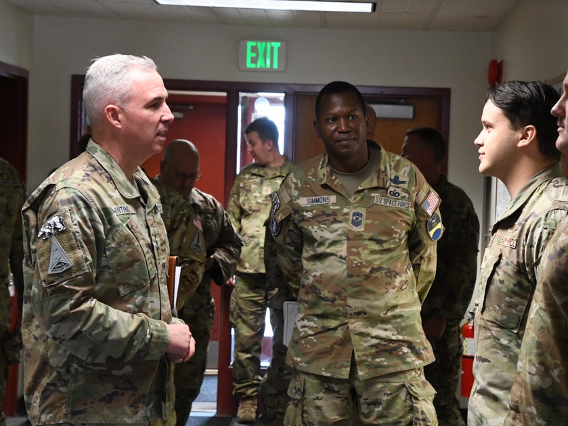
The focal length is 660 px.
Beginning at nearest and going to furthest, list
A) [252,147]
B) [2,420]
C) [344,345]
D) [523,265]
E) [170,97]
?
[523,265] → [344,345] → [2,420] → [252,147] → [170,97]

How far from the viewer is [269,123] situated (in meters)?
4.64

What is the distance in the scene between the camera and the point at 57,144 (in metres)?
5.12

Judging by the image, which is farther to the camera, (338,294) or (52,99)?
(52,99)

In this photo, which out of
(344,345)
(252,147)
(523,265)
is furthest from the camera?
(252,147)

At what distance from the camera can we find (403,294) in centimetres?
238

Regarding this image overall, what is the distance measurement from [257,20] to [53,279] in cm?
362

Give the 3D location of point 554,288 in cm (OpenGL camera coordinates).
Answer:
(52, -15, -127)

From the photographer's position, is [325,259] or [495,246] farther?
[325,259]

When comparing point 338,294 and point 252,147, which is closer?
point 338,294

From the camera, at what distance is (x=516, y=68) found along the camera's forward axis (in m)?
4.07

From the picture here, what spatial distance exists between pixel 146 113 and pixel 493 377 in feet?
3.87

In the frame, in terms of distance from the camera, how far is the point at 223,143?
667 centimetres

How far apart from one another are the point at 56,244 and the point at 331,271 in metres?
1.06

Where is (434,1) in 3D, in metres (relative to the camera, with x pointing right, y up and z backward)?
(0.94, 1.32, -4.10)

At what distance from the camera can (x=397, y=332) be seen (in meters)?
2.32

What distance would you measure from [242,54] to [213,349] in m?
2.74

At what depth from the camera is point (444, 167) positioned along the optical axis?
502 cm

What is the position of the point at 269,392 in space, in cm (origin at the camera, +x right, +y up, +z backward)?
(-8, -99, -367)

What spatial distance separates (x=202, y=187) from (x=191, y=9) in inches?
91.2

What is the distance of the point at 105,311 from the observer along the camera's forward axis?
1.62 meters

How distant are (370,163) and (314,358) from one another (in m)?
0.77

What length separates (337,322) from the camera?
2338 millimetres
